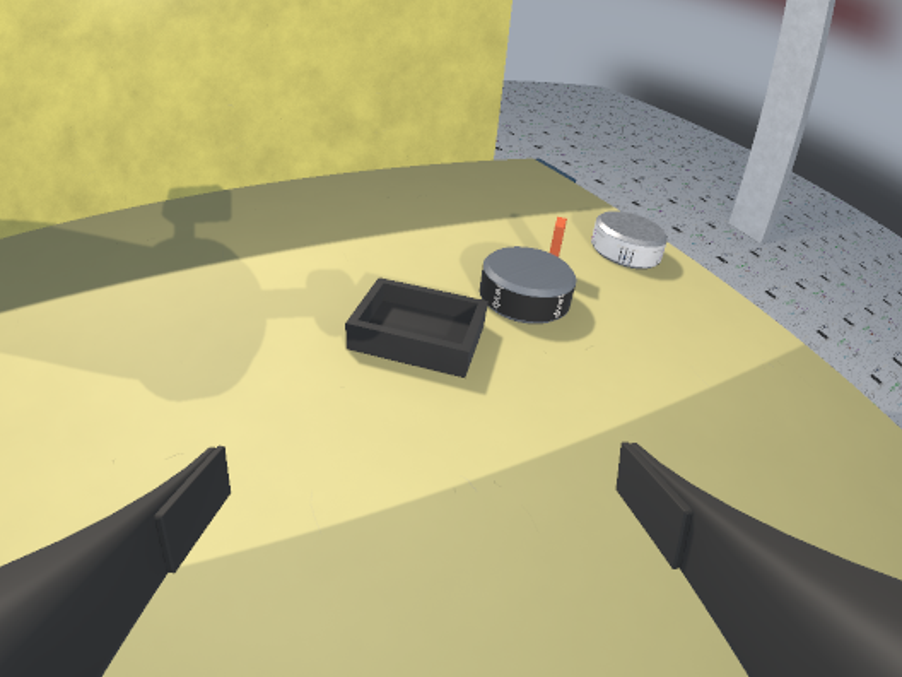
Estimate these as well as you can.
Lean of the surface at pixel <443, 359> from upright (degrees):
0 deg
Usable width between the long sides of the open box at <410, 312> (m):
0.06 m
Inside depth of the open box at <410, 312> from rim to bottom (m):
0.02 m
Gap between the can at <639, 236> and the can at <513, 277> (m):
0.10 m
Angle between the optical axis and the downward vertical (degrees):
54 deg
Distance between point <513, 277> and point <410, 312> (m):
0.09 m
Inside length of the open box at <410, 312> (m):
0.08 m
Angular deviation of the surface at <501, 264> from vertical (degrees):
89 deg
